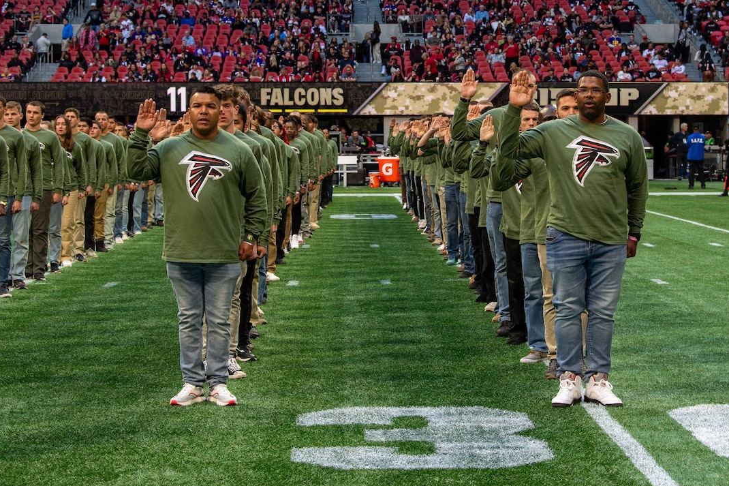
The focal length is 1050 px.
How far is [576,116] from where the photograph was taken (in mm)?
6227

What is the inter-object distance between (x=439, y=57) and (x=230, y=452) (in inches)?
1332

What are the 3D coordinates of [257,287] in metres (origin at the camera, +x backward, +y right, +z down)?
(-9.33, -0.95, 0.39)

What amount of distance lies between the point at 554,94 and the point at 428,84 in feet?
14.0

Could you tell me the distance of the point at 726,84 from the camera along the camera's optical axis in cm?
3650

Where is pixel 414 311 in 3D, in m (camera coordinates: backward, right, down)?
(-10.11, 0.48, 0.66)

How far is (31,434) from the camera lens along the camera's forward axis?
5.72m

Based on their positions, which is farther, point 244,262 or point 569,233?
point 244,262

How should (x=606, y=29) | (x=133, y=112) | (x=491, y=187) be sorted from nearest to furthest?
1. (x=491, y=187)
2. (x=133, y=112)
3. (x=606, y=29)

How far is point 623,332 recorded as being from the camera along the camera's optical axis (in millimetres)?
8833

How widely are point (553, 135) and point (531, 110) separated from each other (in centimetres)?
143

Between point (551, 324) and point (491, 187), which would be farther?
point (491, 187)

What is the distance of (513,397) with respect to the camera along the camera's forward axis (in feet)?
21.4

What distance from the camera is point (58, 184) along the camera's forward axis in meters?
12.5

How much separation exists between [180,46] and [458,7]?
11998 millimetres

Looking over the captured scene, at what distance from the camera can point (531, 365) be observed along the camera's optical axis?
24.6 ft

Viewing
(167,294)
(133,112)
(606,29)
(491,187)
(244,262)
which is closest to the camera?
(244,262)

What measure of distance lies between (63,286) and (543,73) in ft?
90.6

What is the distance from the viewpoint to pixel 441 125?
12848 mm

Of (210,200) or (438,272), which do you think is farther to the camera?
(438,272)

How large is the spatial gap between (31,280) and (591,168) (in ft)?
26.7

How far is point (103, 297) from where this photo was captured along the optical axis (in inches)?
441

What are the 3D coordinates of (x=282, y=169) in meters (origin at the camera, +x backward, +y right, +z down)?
(-10.46, -0.82, -0.73)
